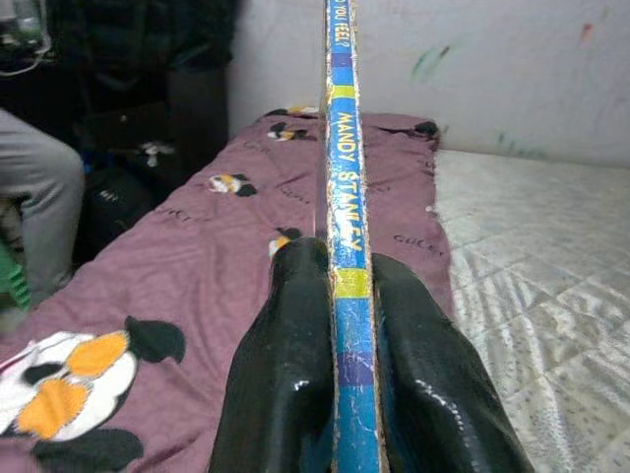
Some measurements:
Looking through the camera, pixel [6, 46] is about 1.013 m away.
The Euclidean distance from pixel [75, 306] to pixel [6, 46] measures 0.857 m.
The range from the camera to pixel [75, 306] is 0.570 m.
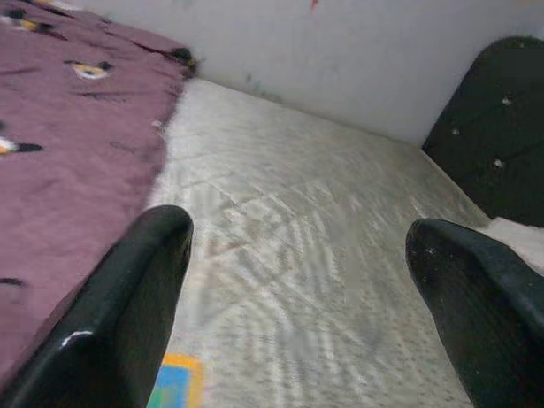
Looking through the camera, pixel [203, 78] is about 1.355 m away.
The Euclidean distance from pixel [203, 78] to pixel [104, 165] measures 0.803 m.
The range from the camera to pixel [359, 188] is 1.037 m.
